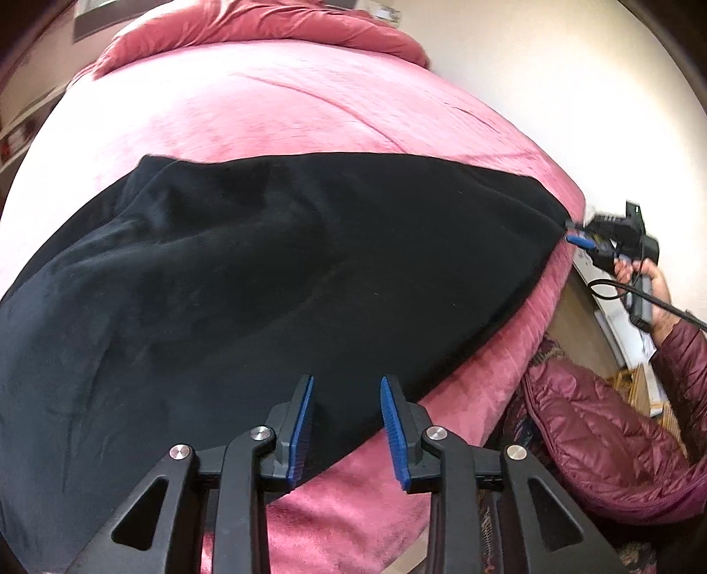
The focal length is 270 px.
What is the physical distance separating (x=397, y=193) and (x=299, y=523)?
0.849 feet

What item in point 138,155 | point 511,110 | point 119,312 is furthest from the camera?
point 511,110

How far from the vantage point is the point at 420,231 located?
0.708 feet

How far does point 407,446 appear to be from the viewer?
0.230ft

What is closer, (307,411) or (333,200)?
(307,411)

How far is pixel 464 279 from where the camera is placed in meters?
0.21

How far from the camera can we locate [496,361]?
20.6cm

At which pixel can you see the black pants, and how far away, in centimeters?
[264, 273], 15.7 centimeters

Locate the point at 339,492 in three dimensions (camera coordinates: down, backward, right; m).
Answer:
(0.105, -0.127, -0.004)

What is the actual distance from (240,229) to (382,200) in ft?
0.40

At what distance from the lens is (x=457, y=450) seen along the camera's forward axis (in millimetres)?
65

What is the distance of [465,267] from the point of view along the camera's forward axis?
0.696ft

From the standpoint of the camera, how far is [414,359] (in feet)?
0.53

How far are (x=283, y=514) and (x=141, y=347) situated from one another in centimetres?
12.1

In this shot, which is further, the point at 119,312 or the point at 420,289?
the point at 420,289

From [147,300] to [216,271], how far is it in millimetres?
48

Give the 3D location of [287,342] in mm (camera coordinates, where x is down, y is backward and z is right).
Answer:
(20, -146, -32)

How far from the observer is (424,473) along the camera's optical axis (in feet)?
0.20

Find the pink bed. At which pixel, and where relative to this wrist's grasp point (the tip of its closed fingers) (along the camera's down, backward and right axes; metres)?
[274, 101], offset (-0.305, -0.142, -0.095)
